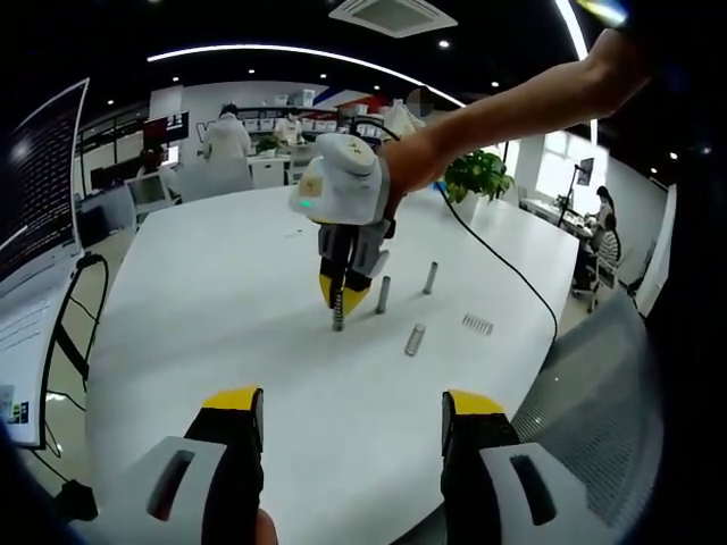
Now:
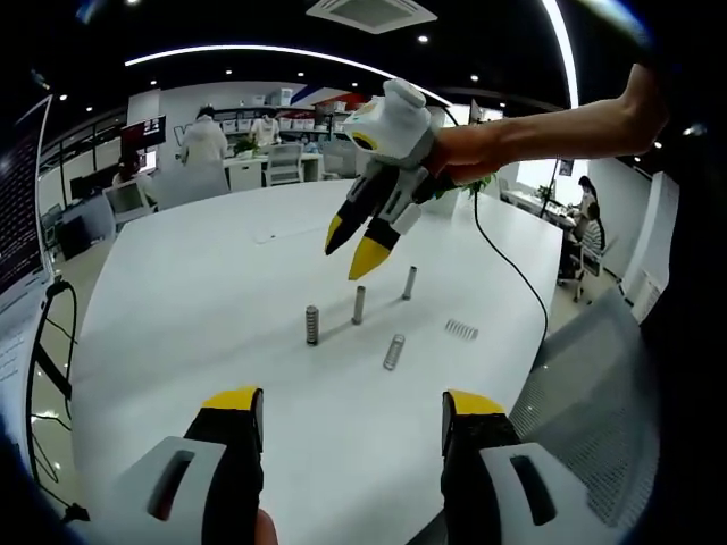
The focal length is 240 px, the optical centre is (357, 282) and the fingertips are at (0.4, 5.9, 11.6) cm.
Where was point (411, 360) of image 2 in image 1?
[430, 349]
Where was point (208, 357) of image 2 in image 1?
[226, 341]
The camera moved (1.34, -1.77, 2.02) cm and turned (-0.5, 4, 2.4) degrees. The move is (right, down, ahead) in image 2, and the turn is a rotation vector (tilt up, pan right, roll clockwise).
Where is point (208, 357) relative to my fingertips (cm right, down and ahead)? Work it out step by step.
Match in image 1: (226, 341)
Lens distortion: too large to triangulate
Estimated depth ≈ 25.4 cm
Right of the camera ≈ -19.0 cm
Down from the camera ≈ 9.5 cm
From the fingertips = (right, down, depth) − fingertips = (-19.0, 9.5, 25.4) − (0.4, 5.9, 11.6) = (-19.4, 3.6, 13.8) cm
Between the fingers? no
